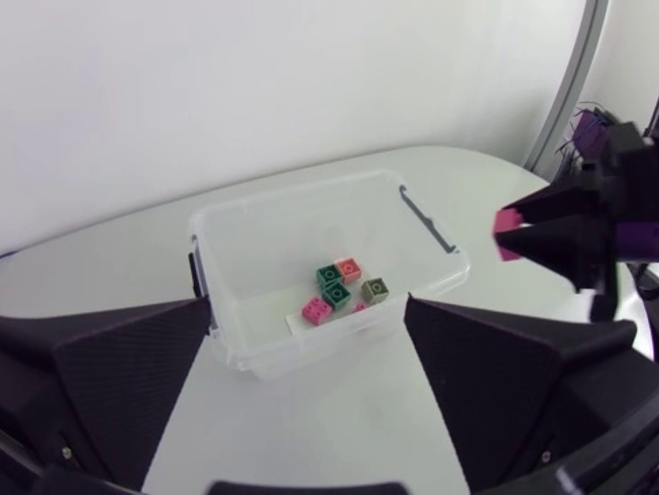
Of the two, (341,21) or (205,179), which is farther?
(205,179)

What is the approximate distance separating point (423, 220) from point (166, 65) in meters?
0.469

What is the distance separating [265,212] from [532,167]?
3.018 ft

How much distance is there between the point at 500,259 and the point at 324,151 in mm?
467

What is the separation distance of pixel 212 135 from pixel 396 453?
0.615m

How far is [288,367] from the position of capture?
40.9 centimetres

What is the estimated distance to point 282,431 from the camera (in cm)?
35.0

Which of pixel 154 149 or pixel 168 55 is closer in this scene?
pixel 168 55

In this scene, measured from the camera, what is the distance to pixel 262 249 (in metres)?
0.412

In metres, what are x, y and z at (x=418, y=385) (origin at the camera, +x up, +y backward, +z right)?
(-0.200, -0.407, 0.130)

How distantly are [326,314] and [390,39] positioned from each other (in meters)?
0.568

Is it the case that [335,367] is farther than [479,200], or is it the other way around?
[479,200]

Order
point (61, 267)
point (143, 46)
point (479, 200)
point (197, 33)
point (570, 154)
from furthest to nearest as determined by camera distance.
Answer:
point (570, 154), point (479, 200), point (61, 267), point (197, 33), point (143, 46)

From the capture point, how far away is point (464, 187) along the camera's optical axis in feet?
2.376

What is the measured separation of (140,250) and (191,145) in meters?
0.225

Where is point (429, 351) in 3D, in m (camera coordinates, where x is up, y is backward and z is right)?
(-0.034, -0.093, 0.032)

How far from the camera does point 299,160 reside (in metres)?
0.697

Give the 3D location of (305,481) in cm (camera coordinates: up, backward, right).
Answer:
(-29.4, -30.8, -2.3)

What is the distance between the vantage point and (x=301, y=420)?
1.191 ft

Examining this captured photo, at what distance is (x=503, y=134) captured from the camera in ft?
3.450

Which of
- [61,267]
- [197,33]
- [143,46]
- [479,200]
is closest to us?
[143,46]

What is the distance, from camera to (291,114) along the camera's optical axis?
0.595 meters

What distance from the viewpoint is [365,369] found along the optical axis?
16.51 inches
